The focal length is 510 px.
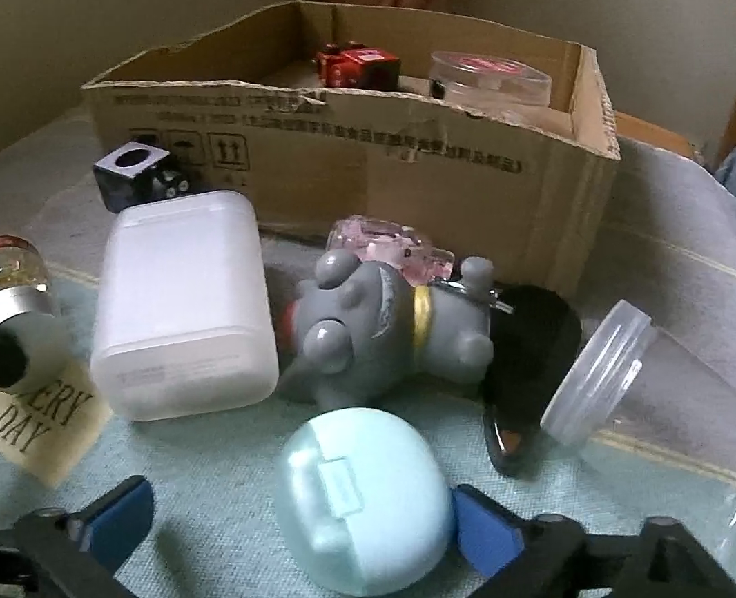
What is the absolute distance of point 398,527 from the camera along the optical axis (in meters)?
0.12

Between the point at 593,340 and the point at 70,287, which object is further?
the point at 70,287

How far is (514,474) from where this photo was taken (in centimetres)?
16.2

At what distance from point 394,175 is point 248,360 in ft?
0.32

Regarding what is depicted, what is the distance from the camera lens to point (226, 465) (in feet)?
0.52

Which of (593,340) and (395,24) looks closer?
(593,340)

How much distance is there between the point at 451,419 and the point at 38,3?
1.731ft

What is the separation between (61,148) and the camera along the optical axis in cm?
33.1

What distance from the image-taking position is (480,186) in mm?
197

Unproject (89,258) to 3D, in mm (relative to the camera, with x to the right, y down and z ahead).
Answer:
(-142, -25, 238)

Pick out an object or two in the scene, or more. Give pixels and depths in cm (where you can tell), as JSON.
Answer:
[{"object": "grey elephant toy", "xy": [382, 329], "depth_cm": 15.8}, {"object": "clear plastic jar", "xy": [665, 391]}, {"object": "light blue oval case", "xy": [361, 502], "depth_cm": 12.0}]

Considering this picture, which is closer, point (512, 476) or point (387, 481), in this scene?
point (387, 481)

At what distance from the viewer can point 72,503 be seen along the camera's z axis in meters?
0.14

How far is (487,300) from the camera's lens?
6.57 inches

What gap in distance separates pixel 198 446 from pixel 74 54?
0.50 meters

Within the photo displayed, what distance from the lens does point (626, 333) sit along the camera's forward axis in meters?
0.14

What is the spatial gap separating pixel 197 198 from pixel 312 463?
125 mm

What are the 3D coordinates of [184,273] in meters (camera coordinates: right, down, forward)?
(-0.063, -0.010, 0.169)
